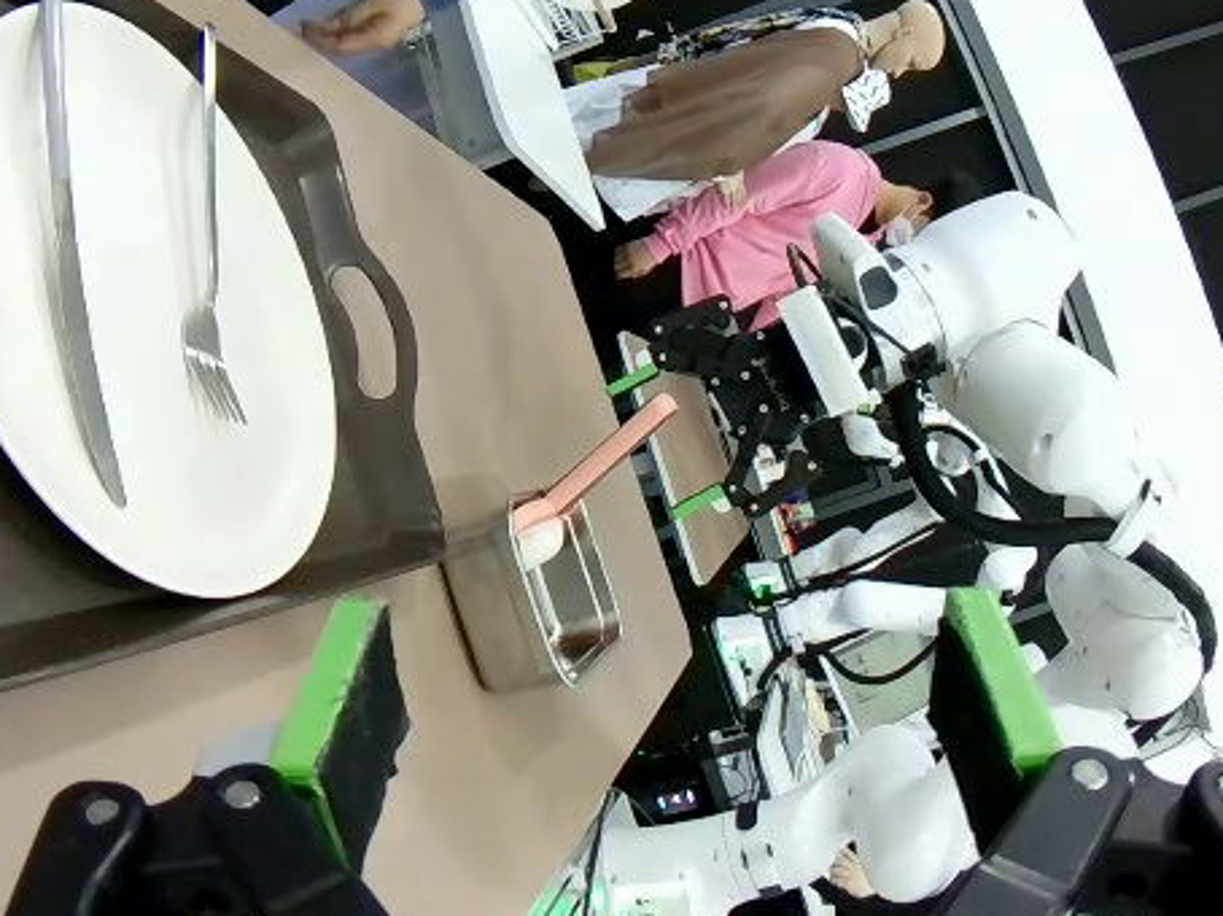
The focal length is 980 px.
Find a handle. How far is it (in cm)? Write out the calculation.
Pixel: (558, 491)
Opposite edges: (550, 507), (672, 397)
Size in pixels = sqrt((672 - 550)^2 + (507 - 397)^2) = 164 px
Real size: about 11.1 cm
Depth = focal length * real size / size in pixels = 980 * 11.1 / 164 = 66.3 cm
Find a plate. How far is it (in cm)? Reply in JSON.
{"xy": [216, 518], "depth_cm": 36.2}
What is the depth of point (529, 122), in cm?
148.1
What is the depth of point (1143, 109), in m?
4.42
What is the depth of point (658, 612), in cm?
108.8
